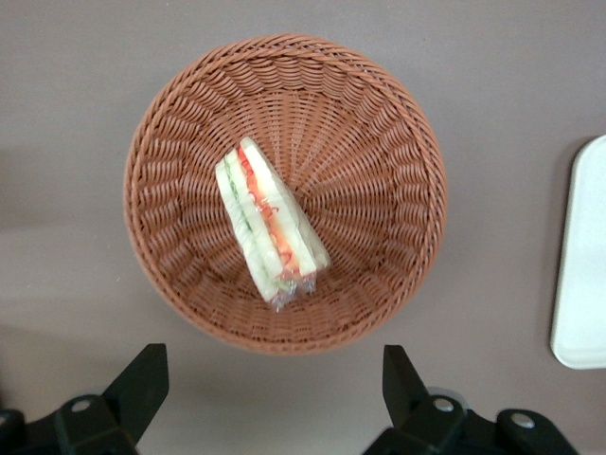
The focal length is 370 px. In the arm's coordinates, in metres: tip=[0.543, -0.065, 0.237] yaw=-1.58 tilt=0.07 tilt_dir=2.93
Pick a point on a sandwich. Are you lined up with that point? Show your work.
Sandwich: at (270, 225)
Where the gripper would land: (290, 268)
Error right in the picture: about -0.016 m
Error up in the picture: about 0.029 m
Picture right, in the arm's axes = (cos(yaw), sin(yaw)) = (cos(-1.58), sin(-1.58)) = (-0.009, -1.000)
Picture up, in the arm's axes = (-sin(yaw), cos(yaw)) = (1.000, -0.009)
Move = error right * picture right + error up * picture up = -0.016 * (-0.009, -1.000) + 0.029 * (1.000, -0.009) = (0.029, 0.016) m
Target = tip + move = (0.543, -0.065) + (0.029, 0.016) = (0.572, -0.049) m
Distance to move = sqrt(0.029^2 + 0.016^2) = 0.033 m
Lined up (within 0.02 m)? 0.033 >= 0.02, so no
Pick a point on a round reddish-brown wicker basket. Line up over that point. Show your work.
Round reddish-brown wicker basket: at (379, 123)
Where the gripper would land: (290, 268)
Error right in the picture: about 0.079 m
Error up in the picture: about 0.109 m
Picture right, in the arm's axes = (cos(yaw), sin(yaw)) = (cos(-1.58), sin(-1.58)) = (-0.009, -1.000)
Picture up, in the arm's axes = (-sin(yaw), cos(yaw)) = (1.000, -0.009)
Move = error right * picture right + error up * picture up = 0.079 * (-0.009, -1.000) + 0.109 * (1.000, -0.009) = (0.108, -0.080) m
Target = tip + move = (0.543, -0.065) + (0.108, -0.080) = (0.651, -0.145) m
Distance to move = sqrt(0.108^2 + (-0.080)^2) = 0.134 m
Lined up to begin with (within 0.02 m)? 0.134 >= 0.02, so no
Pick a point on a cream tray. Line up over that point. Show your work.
Cream tray: at (582, 265)
Where the gripper would land: (290, 268)
Error right in the picture: about 0.315 m
Error up in the picture: about -0.041 m
Picture right, in the arm's axes = (cos(yaw), sin(yaw)) = (cos(-1.58), sin(-1.58)) = (-0.009, -1.000)
Picture up, in the arm's axes = (-sin(yaw), cos(yaw)) = (1.000, -0.009)
Move = error right * picture right + error up * picture up = 0.315 * (-0.009, -1.000) + (-0.041) * (1.000, -0.009) = (-0.044, -0.315) m
Target = tip + move = (0.543, -0.065) + (-0.044, -0.315) = (0.499, -0.380) m
Distance to move = sqrt((-0.044)^2 + (-0.315)^2) = 0.318 m
Lined up to begin with (within 0.02 m)? 0.318 >= 0.02, so no
